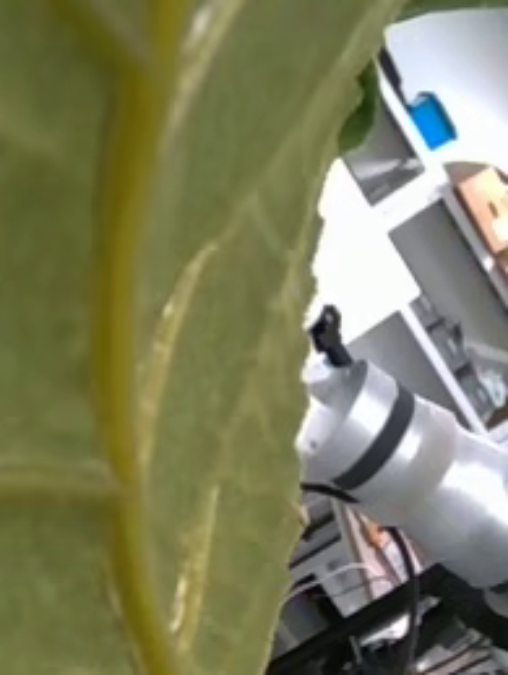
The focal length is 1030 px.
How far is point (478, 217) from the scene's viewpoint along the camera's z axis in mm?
5509

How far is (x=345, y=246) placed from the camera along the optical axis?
10.609 ft

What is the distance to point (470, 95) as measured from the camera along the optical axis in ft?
18.548

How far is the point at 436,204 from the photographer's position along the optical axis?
5.643m

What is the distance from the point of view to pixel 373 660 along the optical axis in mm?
936

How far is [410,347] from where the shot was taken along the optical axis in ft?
18.693
